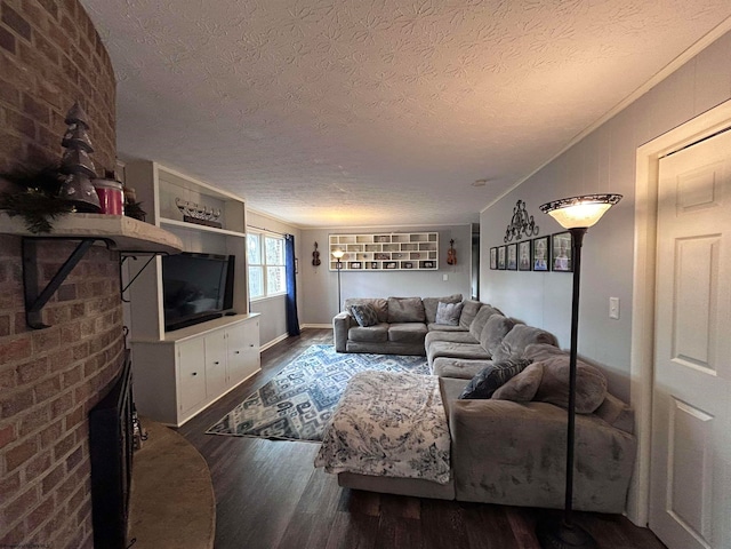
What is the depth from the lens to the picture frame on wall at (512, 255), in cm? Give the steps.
Edges: (511, 243), (511, 270)
True size across the view ≈ 31.5 cm
Size in pixels = 270 - 243 = 27 px
Focal length ≈ 310 px
Depth = focal length · true size / size in pixels = 310 · 31.5 / 27 = 361.7 cm
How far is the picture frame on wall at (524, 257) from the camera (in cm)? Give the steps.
Edges: (524, 240), (524, 271)
True size across the view ≈ 32.0 cm
Size in pixels = 271 - 240 = 31 px
Depth = focal length · true size / size in pixels = 310 · 32.0 / 31 = 320.0 cm
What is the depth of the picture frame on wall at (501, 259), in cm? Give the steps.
Edges: (501, 245), (501, 270)
True size across the view ≈ 32.6 cm
Size in pixels = 270 - 245 = 25 px
Depth = focal length · true size / size in pixels = 310 · 32.6 / 25 = 404.2 cm
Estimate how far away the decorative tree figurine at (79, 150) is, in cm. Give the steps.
Edges: (75, 102), (88, 211)
True size across the view ≈ 28.1 cm
Size in pixels = √((88 - 75)² + (211 - 102)²) = 110 px
Depth = focal length · true size / size in pixels = 310 · 28.1 / 110 = 79.2 cm
